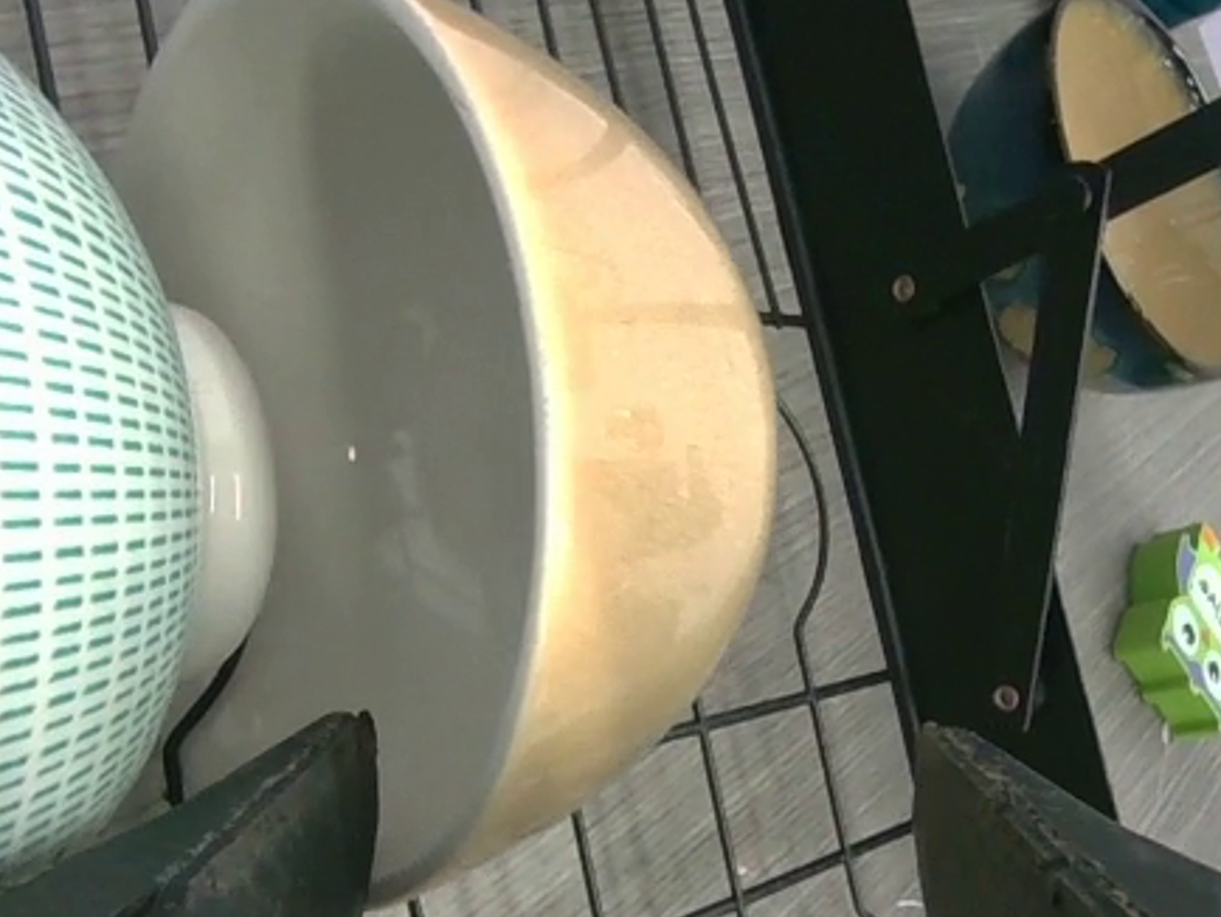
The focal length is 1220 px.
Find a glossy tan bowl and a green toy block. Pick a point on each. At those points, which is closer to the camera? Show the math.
Glossy tan bowl: at (353, 94), depth ≈ 13.9 cm
Green toy block: at (1183, 642), depth ≈ 41.1 cm
Depths: 13.9 < 41.1
Closer: glossy tan bowl
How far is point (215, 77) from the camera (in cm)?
14.1
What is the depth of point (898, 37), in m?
0.274
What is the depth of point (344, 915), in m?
0.128
